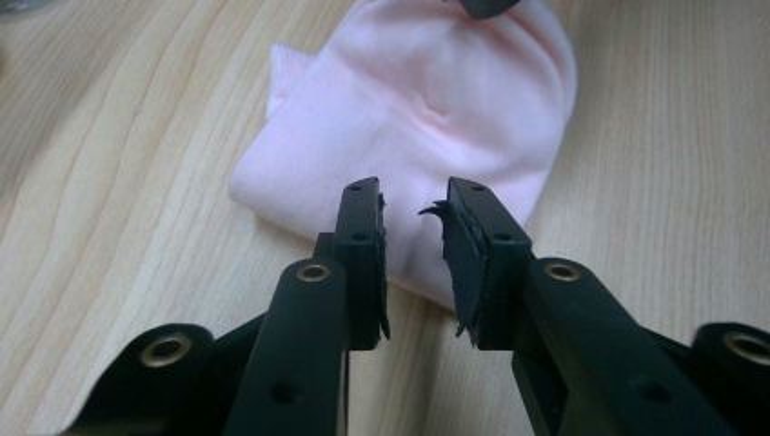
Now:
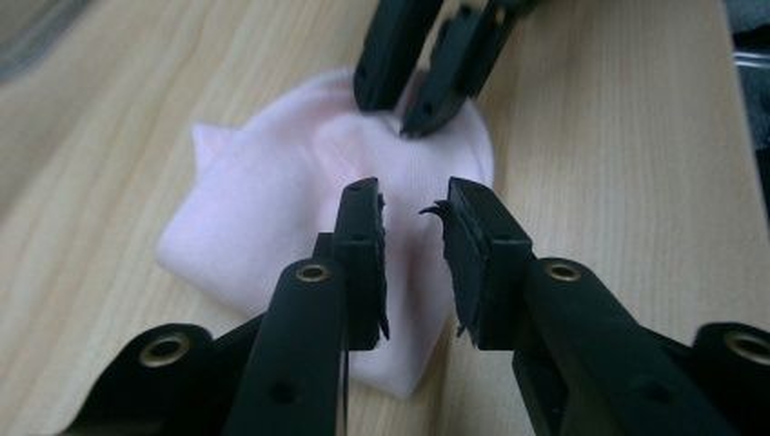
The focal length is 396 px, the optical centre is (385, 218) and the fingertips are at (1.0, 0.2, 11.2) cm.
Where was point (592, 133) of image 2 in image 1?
[640, 102]
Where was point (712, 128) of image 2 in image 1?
[757, 102]
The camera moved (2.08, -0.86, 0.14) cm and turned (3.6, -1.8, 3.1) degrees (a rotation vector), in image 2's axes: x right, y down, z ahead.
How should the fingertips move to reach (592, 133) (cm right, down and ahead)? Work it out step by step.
Same point in image 1: (640, 102)
Lens distortion: small
Corrected for the turn = (640, 102) rotated by (-3.6, 1.8, -3.1) degrees = (647, 113)
Parallax in x = 647 - 592 = 55 px
Pixels from centre = 647 - 385 = 262 px
Depth = (focal length × move right - pixels from centre × move ahead) / parallax = (396 × 2.08 - 262 × 0.14) / 55 = (823.68 - 36.68) / 55 = 787 / 55 = 14.3 cm
Right of the camera = (x - centre x) × depth / focal length = (592 - 385) × 14.3 / 396 = 7.5 cm
Down from the camera = (y - centre y) × depth / focal length = (133 - 218) × 14.3 / 396 = -3.1 cm
From the fingertips = (right, down, depth) - fingertips = (7.5, -3.1, 14.3) - (1.0, 0.2, 11.2) = (6.5, -3.3, 3.1) cm
Between the fingers? no
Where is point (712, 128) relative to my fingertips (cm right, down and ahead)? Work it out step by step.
Same point in image 1: (757, 102)
Lens distortion: small
Corrected for the turn = (757, 102) rotated by (-3.6, 1.8, -3.1) degrees = (768, 105)
Parallax in x = 768 - 712 = 56 px
Pixels from centre = 768 - 385 = 383 px
Depth = (focal length × move right - pixels from centre × move ahead) / parallax = (396 × 2.08 - 383 × 0.14) / 56 = (823.68 - 53.62) / 56 = 770.06 / 56 = 13.8 cm
Right of the camera ≈ 11.6 cm
Down from the camera ≈ -3.2 cm
From the fingertips = (right, down, depth) - fingertips = (11.6, -3.2, 13.8) - (1.0, 0.2, 11.2) = (10.6, -3.4, 2.6) cm
Between the fingers? no
